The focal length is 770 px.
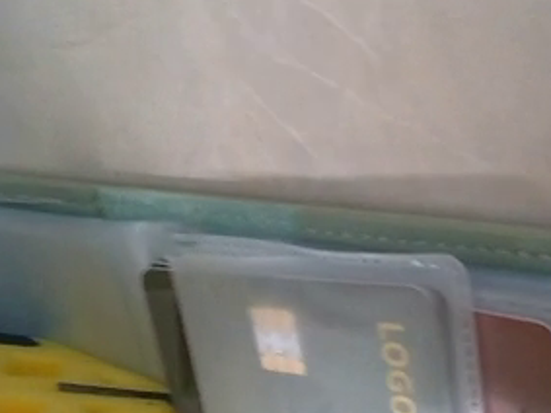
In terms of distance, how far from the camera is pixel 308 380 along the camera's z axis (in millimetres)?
118

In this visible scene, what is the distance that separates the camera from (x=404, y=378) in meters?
0.110

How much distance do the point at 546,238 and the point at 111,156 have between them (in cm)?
7.9

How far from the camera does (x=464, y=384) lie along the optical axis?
0.106 metres

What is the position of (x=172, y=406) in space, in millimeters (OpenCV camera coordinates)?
(-18, 36, 139)

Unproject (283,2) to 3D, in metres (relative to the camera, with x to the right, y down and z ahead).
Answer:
(0.001, -0.029, 0.112)

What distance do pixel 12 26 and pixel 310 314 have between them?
77 millimetres

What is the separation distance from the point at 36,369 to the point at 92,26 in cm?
6.5

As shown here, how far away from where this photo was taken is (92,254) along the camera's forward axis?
0.146m

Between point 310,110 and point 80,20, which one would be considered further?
point 80,20

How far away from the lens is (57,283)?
0.511 feet

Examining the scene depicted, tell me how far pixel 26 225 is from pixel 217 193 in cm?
4.4

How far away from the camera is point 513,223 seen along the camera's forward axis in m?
0.102

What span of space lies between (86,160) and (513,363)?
8.5 centimetres

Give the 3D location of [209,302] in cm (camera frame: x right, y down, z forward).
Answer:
(-1.0, 1.5, 12.4)

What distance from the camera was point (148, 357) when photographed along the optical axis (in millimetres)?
147

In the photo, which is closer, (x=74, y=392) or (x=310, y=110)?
(x=310, y=110)

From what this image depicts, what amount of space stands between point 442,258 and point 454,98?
22 millimetres

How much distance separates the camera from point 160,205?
0.449ft

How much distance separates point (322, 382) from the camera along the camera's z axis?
4.59 inches
